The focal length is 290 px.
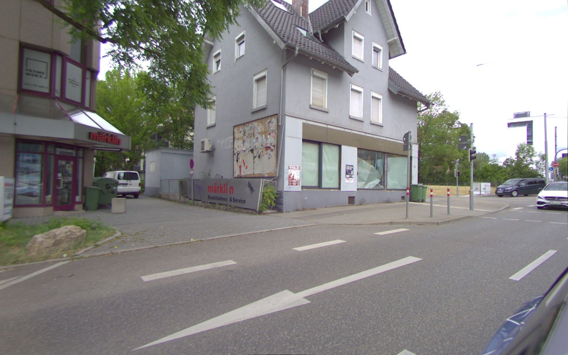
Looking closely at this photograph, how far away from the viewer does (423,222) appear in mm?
9891

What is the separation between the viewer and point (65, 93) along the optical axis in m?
11.5

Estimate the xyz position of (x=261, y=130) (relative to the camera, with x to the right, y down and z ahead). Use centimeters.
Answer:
(-83, -188, 1318)

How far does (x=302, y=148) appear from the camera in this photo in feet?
41.0

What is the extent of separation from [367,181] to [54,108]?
1467 centimetres

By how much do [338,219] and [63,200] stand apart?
11.5m

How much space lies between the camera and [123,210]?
508 inches

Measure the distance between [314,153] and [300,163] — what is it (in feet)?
4.14

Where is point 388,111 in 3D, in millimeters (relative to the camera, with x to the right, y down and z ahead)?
(6203, -3428, 16788)

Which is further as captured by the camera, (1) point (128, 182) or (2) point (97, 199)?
(1) point (128, 182)

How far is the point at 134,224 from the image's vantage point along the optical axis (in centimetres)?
942

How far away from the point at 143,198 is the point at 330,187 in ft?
46.4

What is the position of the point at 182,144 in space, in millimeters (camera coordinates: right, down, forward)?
(-8846, -2608, 26691)

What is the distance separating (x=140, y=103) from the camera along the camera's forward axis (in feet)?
33.5

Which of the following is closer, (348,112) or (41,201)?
(41,201)

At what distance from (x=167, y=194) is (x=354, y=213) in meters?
14.0

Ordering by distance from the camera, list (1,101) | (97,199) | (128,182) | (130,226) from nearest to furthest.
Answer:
1. (130,226)
2. (1,101)
3. (97,199)
4. (128,182)

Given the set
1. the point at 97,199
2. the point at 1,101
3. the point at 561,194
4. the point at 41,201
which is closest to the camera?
the point at 1,101

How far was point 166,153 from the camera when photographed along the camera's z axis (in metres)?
22.5

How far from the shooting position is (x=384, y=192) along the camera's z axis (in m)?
16.3

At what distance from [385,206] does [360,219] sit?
13.0ft

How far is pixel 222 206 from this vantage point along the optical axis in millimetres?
13879

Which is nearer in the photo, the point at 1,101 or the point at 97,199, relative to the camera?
the point at 1,101
